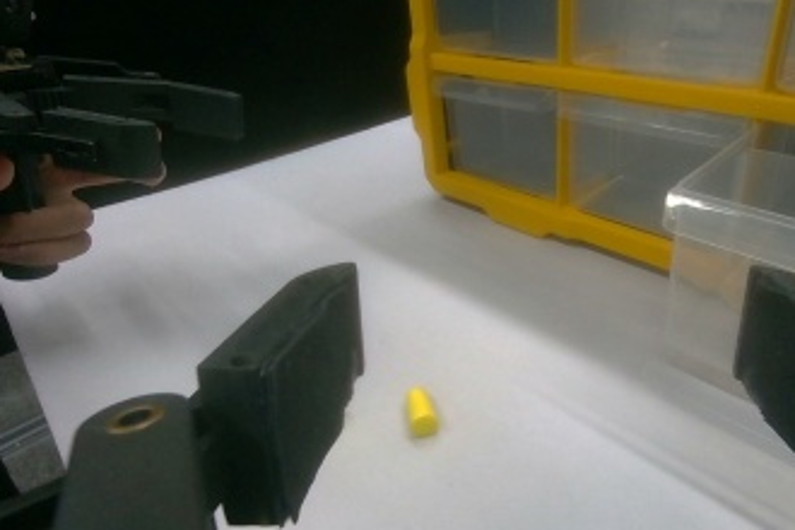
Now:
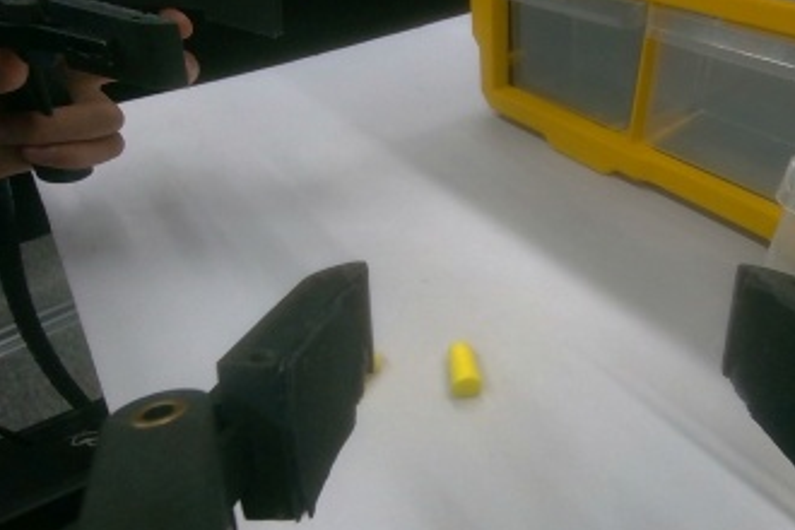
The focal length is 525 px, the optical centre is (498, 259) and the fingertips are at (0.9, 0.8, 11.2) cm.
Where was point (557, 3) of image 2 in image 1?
[484, 97]
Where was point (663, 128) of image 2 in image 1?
[587, 193]
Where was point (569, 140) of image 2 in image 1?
[507, 211]
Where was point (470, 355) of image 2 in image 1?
[426, 398]
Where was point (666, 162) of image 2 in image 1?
[592, 221]
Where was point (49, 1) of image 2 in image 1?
[43, 113]
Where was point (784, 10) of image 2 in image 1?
[660, 87]
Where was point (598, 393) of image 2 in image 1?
[549, 422]
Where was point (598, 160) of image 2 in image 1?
[533, 225]
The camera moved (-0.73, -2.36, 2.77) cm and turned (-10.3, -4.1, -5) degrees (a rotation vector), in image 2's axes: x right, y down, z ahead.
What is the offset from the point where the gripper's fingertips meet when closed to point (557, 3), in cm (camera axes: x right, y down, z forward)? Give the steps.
In image 1: (484, 97)
Lens distortion: small
Without the rotation = (484, 97) rotated by (10.3, 4.1, 5) degrees = (542, -13)
Parallax in y = -13 - 3 = -16 px
Pixels from centre = -13 - 259 = -272 px
Depth = (focal length * move down - pixels from centre * move ahead) / parallax = (525 * (-2.36) - (-272) * 2.77) / (-16) = (-1239 - (-753.44)) / (-16) = -485.56 / (-16) = 30.3 cm
Right of the camera = (x - centre x) * depth / focal length = (557 - 498) * 30.3 / 525 = 3.4 cm
Down from the camera = (y - centre y) * depth / focal length = (3 - 259) * 30.3 / 525 = -14.8 cm
From the fingertips = (right, down, depth) - fingertips = (3.4, -14.8, 30.3) - (0.9, 0.8, 11.2) = (2.5, -15.6, 19.1) cm
Is that point where the fingertips would close? no
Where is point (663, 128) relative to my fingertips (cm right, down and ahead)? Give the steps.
In image 1: (587, 193)
Lens distortion: small
Without the rotation = (587, 193) rotated by (10.3, 4.1, 5) degrees = (641, 102)
Parallax in y = 102 - 128 = -26 px
Pixels from centre = 102 - 259 = -157 px
Depth = (focal length * move down - pixels from centre * move ahead) / parallax = (525 * (-2.36) - (-157) * 2.77) / (-26) = (-1239 - (-434.89)) / (-26) = -804.11 / (-26) = 30.9 cm
Right of the camera = (x - centre x) * depth / focal length = (663 - 498) * 30.9 / 525 = 9.7 cm
Down from the camera = (y - centre y) * depth / focal length = (128 - 259) * 30.9 / 525 = -7.7 cm
From the fingertips = (right, down, depth) - fingertips = (9.7, -7.7, 30.9) - (0.9, 0.8, 11.2) = (8.8, -8.5, 19.7) cm
Is that point where the fingertips would close? no
